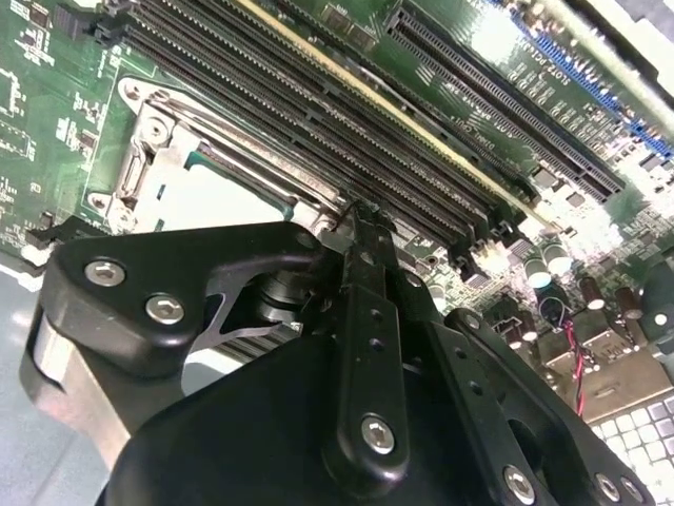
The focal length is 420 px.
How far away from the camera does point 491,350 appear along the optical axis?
0.351ft

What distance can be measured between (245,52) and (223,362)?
0.158 m

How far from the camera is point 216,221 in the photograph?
0.161m

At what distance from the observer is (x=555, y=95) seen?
0.406 ft

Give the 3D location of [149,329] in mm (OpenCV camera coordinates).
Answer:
(-29, 12, 65)

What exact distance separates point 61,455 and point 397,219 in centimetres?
16.5

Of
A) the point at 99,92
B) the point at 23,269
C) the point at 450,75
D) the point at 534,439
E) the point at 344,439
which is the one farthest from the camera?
the point at 23,269

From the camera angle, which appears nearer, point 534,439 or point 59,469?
point 534,439

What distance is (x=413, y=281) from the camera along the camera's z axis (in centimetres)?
12.3

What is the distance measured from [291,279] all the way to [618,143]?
111mm

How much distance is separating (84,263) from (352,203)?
102 millimetres

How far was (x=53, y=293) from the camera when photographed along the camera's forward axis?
6.6cm

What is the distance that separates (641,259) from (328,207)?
0.398 ft

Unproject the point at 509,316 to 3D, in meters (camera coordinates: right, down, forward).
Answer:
(0.073, 0.027, 0.173)

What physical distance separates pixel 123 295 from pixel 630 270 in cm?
17.5

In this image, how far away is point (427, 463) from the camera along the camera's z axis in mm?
69

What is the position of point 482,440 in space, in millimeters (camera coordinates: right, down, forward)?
(25, 31, 69)

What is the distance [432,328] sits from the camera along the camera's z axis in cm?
9.7

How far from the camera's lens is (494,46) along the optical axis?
0.386 feet

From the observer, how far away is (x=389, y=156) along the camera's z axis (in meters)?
0.141

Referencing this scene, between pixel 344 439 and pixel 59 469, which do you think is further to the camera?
pixel 59 469

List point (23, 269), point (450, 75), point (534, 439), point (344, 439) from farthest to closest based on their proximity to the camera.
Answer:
point (23, 269)
point (450, 75)
point (534, 439)
point (344, 439)

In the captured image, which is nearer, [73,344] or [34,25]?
[73,344]
